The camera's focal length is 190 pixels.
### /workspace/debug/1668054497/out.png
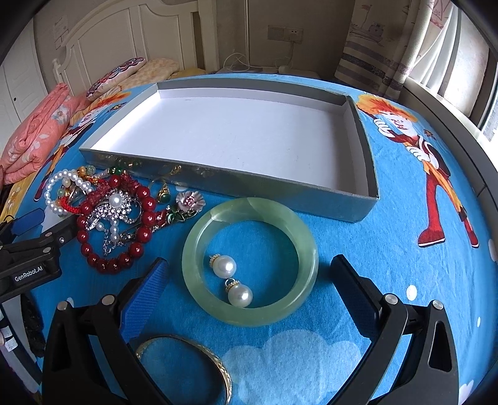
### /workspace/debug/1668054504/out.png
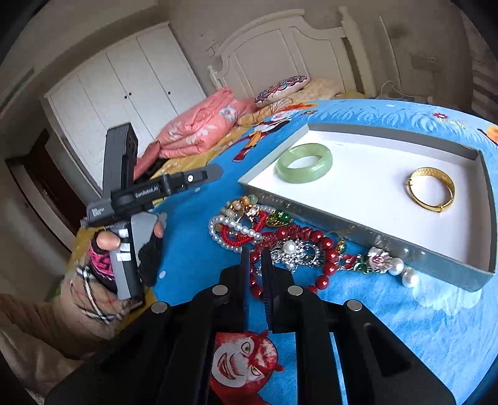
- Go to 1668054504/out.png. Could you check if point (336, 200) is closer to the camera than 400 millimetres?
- Yes
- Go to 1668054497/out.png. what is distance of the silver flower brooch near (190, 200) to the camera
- The camera is 126 millimetres from the silver flower brooch near (190, 200).
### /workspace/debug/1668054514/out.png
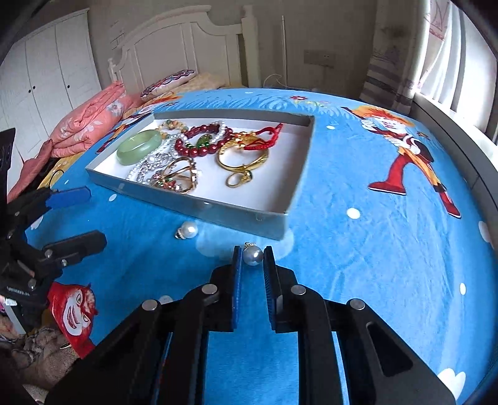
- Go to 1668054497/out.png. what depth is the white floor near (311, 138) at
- It's 181 millimetres away.
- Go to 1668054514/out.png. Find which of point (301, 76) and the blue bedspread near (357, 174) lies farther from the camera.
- Point (301, 76), by depth.
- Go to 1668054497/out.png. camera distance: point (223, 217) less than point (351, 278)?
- No
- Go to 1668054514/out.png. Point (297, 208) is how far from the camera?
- Somewhere near 161 millimetres.
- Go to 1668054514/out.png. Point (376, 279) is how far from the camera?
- 110 millimetres or so.
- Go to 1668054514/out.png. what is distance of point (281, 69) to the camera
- Looks like 884 millimetres.
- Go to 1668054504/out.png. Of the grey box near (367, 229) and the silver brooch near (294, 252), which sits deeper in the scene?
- The silver brooch is the more distant one.
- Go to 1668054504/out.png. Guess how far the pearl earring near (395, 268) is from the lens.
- 106 millimetres or so.
